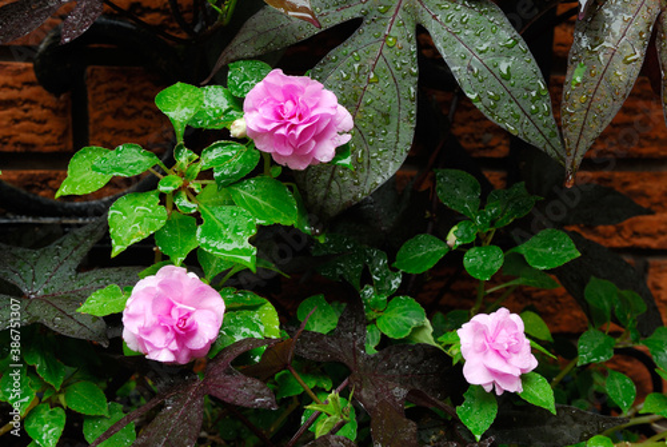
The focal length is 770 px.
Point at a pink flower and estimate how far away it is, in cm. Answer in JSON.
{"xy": [295, 120], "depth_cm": 28.1}
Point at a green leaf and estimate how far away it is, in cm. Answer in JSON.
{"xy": [266, 200], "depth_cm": 29.8}
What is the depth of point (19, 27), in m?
0.320
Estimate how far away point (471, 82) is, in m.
0.309
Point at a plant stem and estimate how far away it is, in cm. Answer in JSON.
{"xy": [635, 423], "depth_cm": 37.8}
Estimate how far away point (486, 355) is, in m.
0.302
